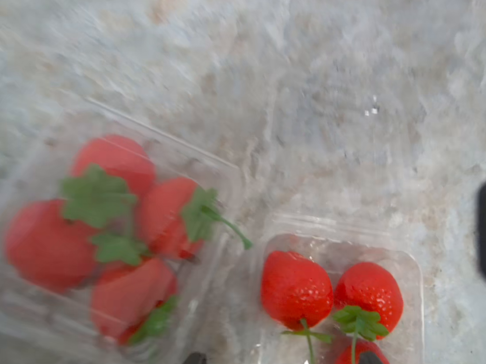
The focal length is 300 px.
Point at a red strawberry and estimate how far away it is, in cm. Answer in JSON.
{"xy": [49, 249], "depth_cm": 12.9}
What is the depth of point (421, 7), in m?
0.283
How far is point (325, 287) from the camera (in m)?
0.159
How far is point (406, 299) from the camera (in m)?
0.204
